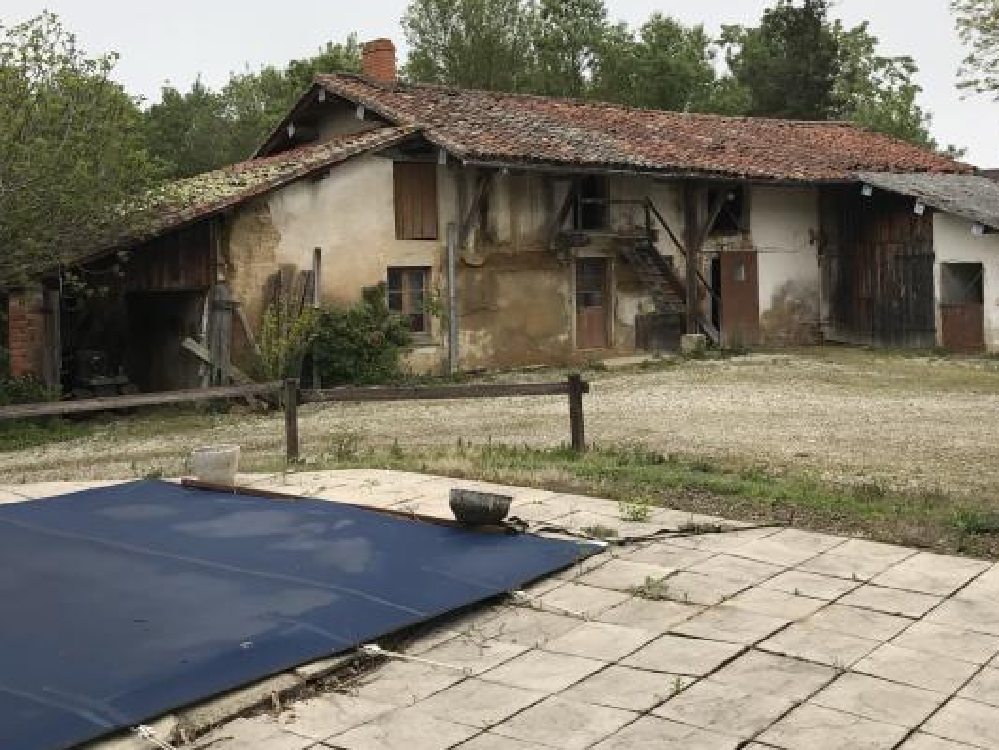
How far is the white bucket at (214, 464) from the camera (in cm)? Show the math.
Opposite edges: (188, 464), (239, 464)
Actual span ≈ 36.6 cm
Span in the image = 239 - 188 = 51 px
Focal length ≈ 1120 px
Depth = focal length * actual span / span in the image = 1120 * 36.6 / 51 = 803.8 cm
